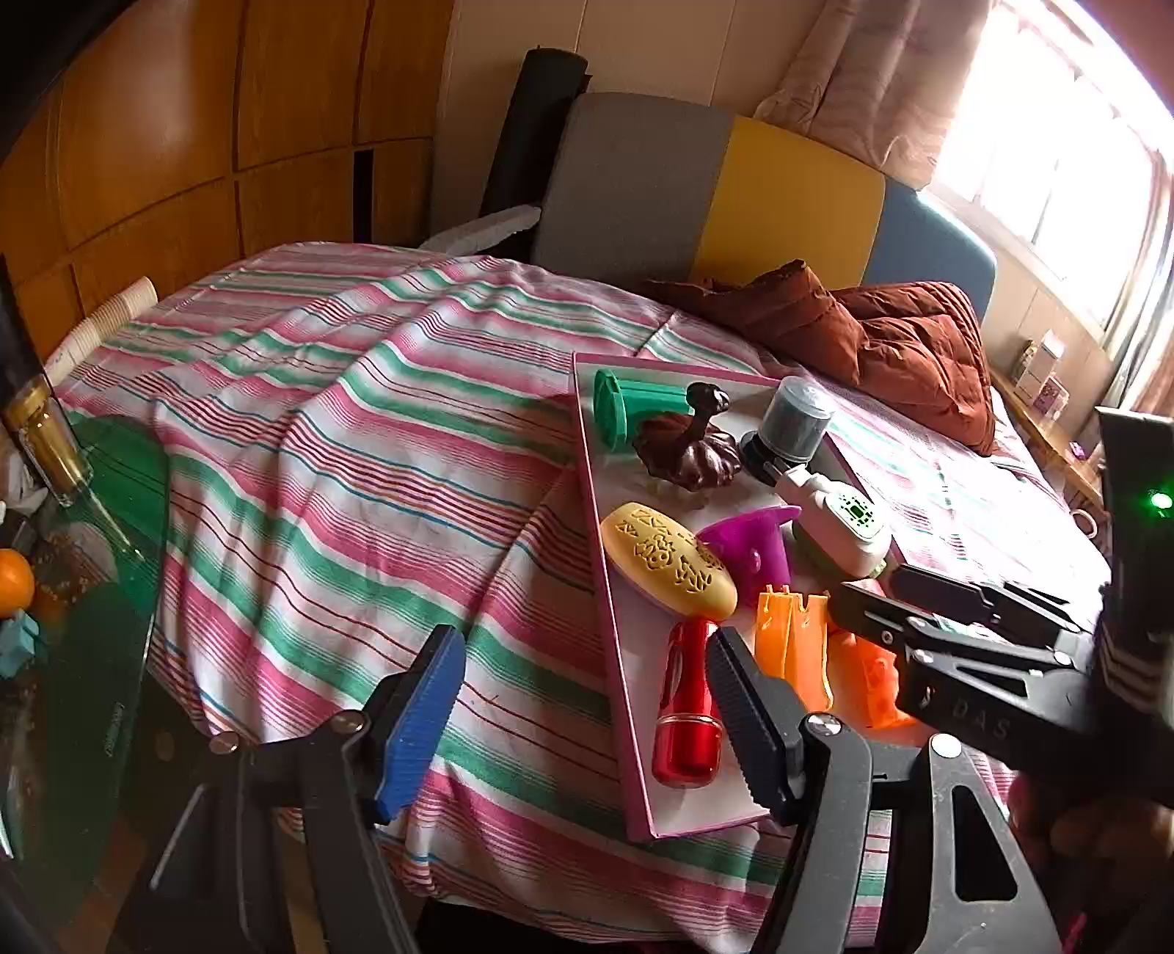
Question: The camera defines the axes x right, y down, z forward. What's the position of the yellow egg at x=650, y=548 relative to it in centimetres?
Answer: 3.0, 1.6, 20.1

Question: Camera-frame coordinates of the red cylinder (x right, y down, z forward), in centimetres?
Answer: 3.8, 8.6, 14.4

